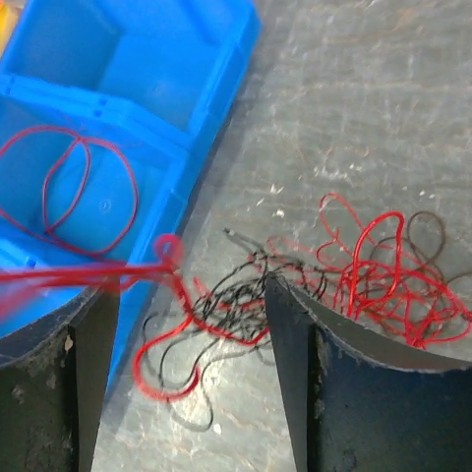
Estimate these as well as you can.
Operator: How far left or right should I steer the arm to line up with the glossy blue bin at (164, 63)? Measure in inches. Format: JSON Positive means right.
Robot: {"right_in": -1.2}
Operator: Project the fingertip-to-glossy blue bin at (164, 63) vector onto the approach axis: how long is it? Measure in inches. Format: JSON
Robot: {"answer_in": 14.5}
